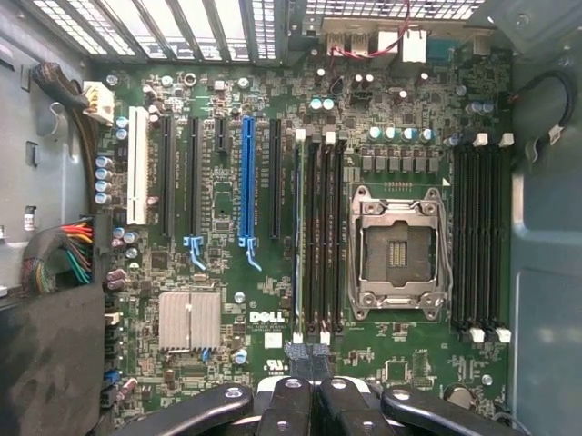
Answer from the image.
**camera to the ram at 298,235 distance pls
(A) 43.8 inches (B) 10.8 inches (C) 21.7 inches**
B

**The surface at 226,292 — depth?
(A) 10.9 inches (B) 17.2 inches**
A

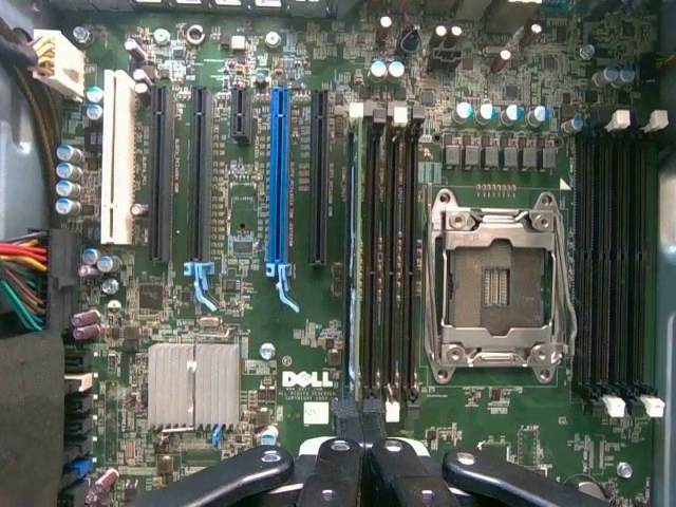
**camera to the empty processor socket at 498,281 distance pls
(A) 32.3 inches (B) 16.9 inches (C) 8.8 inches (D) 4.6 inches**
C

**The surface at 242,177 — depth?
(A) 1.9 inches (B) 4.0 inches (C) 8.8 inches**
C

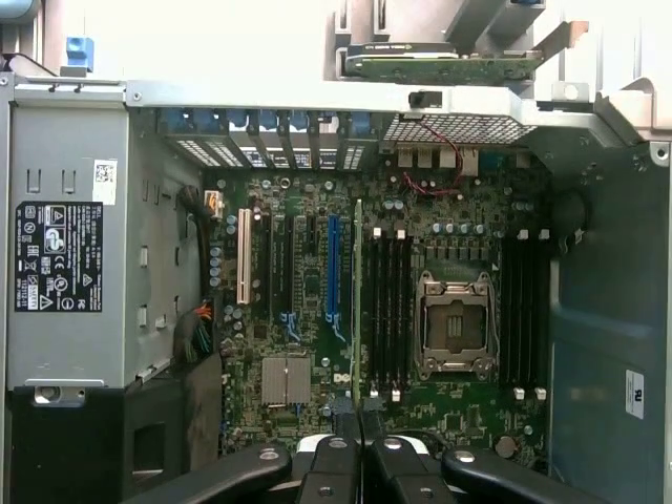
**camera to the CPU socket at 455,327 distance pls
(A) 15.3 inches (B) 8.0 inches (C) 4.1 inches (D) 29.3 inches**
A

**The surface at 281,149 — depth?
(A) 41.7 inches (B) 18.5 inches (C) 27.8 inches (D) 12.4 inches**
D

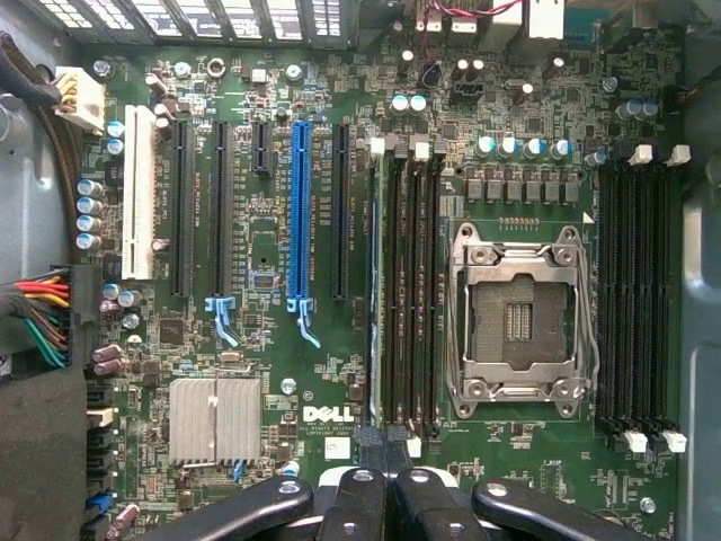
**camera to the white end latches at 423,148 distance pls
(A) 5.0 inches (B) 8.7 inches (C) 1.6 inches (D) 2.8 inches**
B

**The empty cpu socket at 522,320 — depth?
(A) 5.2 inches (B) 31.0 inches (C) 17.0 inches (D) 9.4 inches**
D

